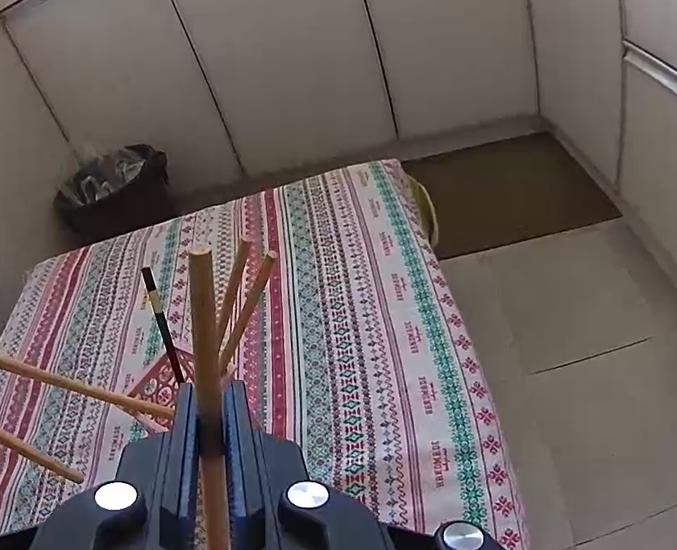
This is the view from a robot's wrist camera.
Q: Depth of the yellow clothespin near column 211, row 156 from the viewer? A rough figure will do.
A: I don't see the yellow clothespin anywhere in the frame.
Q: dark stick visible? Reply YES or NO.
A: YES
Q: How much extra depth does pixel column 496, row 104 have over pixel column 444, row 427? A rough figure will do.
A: about 77 centimeters
